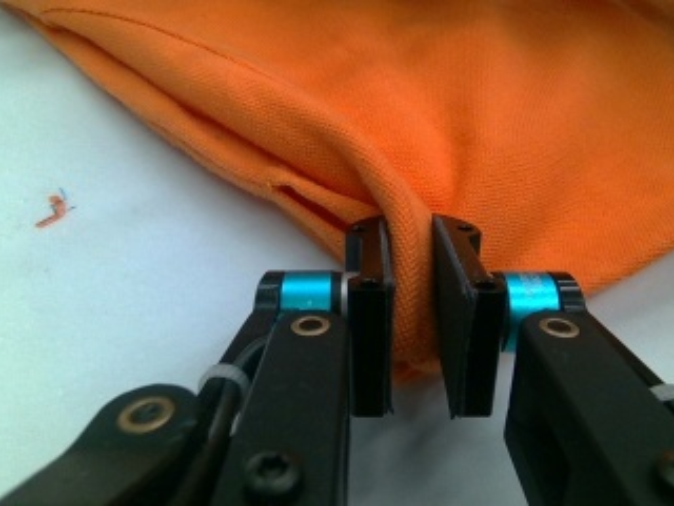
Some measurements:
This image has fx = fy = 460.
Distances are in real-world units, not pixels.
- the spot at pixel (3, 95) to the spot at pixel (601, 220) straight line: 7.4 inches
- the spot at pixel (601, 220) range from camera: 4.5 inches
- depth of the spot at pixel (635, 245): 4.2 inches
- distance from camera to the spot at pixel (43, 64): 6.6 inches
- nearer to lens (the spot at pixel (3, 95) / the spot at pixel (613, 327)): the spot at pixel (613, 327)
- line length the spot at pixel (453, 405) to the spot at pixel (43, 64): 7.0 inches
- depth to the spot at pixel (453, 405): 3.1 inches
